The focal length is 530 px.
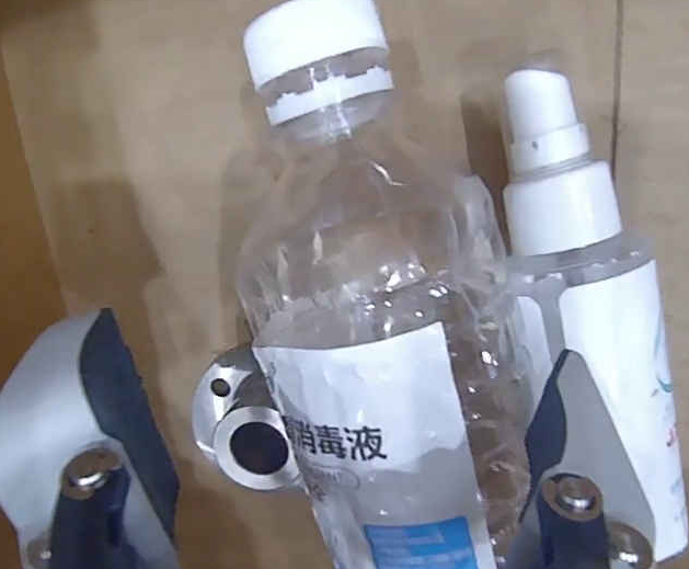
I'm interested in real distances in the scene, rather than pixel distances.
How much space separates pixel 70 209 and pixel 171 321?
5.0cm

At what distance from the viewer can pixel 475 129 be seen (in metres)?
0.156

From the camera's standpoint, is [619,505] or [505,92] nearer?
[619,505]

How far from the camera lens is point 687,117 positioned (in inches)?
5.92

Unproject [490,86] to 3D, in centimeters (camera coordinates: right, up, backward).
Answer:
(4.1, 5.6, -15.5)

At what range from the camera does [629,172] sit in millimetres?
154

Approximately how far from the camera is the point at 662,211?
0.510ft

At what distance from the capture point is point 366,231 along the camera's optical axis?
10.9 cm

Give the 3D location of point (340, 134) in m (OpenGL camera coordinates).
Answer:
(-0.001, 0.032, -0.117)

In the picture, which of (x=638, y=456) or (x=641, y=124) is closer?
(x=638, y=456)

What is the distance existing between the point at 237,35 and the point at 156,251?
72 millimetres

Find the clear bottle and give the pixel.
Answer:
[366,294]

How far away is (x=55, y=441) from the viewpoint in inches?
3.41

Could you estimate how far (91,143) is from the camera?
0.173 meters

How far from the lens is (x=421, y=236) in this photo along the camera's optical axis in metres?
0.109

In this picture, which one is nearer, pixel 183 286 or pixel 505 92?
pixel 505 92

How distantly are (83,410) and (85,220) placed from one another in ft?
0.348

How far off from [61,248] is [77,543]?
0.438ft
